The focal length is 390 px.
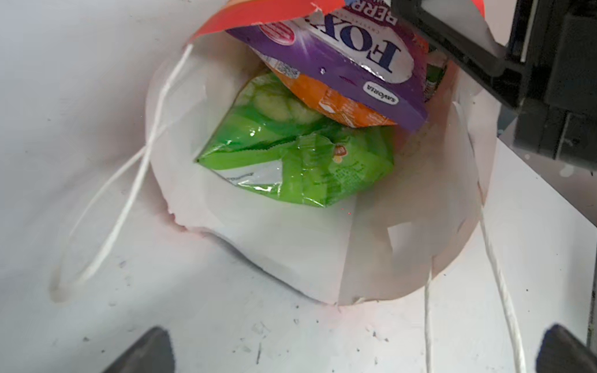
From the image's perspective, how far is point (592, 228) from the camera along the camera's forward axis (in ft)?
1.746

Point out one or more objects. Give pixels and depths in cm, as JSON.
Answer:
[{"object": "orange packet", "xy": [328, 101], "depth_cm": 25.9}, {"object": "bright green packet", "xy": [299, 155], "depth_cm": 30.8}, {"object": "purple packet", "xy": [342, 59], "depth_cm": 22.4}]

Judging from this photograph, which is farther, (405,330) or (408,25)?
(405,330)

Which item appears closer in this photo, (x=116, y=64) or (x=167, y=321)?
(x=167, y=321)

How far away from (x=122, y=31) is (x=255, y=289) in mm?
269

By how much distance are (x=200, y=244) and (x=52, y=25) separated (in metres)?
0.233

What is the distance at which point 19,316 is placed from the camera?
0.754 ft

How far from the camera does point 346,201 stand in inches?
14.32

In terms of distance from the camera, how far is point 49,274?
246mm

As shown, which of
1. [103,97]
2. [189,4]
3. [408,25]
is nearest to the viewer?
[408,25]

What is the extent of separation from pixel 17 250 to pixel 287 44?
7.22 inches

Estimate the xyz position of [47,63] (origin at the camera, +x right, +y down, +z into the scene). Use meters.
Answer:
(-0.197, -0.094, 0.330)

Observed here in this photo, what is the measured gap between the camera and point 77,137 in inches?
11.86

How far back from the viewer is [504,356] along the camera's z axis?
0.330 m

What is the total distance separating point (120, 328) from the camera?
242 millimetres

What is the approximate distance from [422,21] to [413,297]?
229mm

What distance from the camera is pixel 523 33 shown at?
0.447 feet

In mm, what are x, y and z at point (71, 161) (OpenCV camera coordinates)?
(-151, -19, 289)
